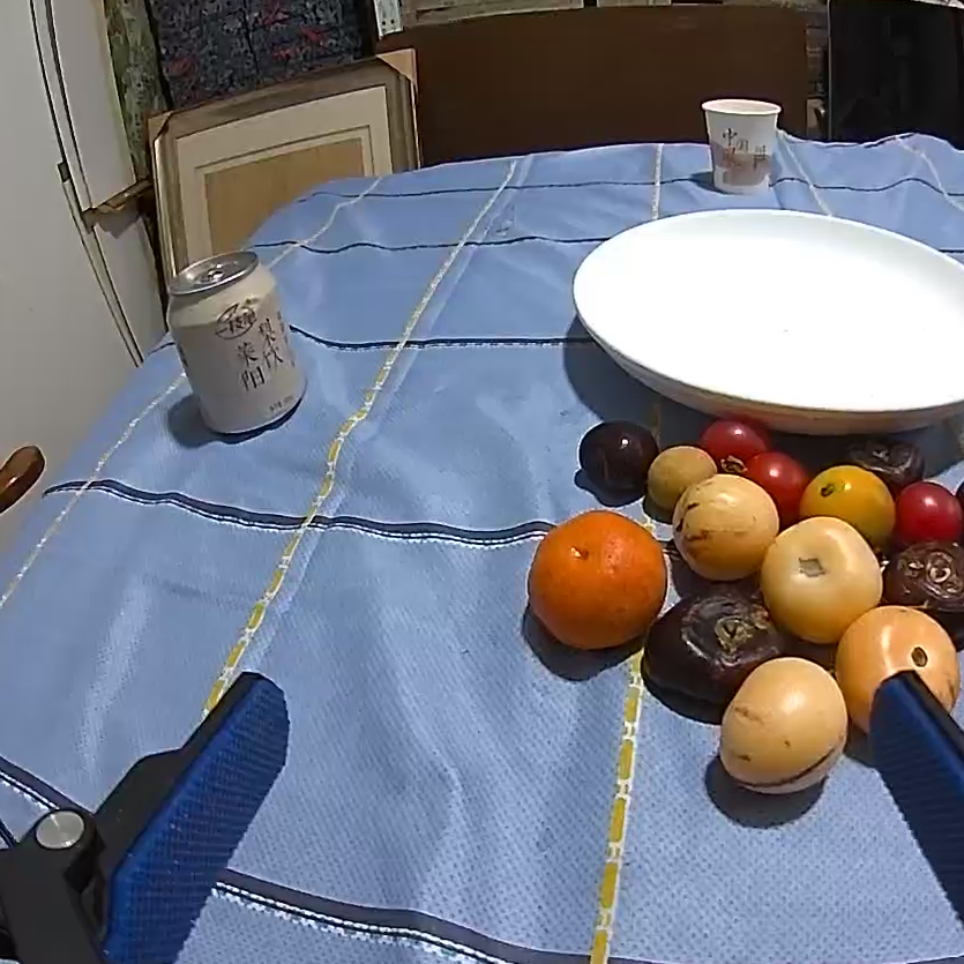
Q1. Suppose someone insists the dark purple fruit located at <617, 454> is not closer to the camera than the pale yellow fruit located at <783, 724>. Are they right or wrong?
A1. right

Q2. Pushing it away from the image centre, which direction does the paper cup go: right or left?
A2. right

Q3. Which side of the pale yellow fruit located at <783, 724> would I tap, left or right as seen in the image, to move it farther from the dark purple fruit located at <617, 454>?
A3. left

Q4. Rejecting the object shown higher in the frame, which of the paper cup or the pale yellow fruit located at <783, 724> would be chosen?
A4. the pale yellow fruit

